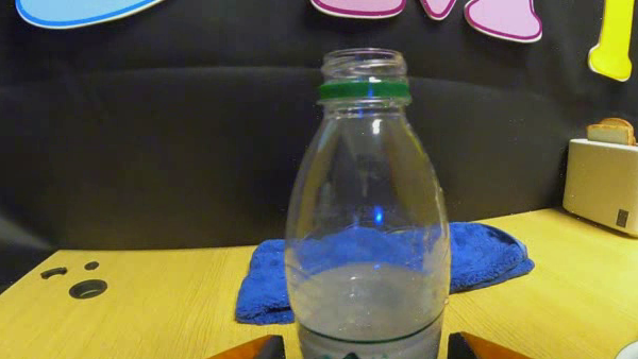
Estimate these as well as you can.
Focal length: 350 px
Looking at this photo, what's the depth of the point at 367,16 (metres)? Approximately 0.354 metres.
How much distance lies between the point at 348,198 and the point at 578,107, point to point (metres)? Just about 0.602 metres.
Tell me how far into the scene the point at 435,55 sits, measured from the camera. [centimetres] 39.3 centimetres from the camera.
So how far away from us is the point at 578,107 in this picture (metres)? Somewhere near 0.470 metres.
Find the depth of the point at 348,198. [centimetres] Roughly 9.7 centimetres.
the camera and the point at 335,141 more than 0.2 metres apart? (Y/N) N
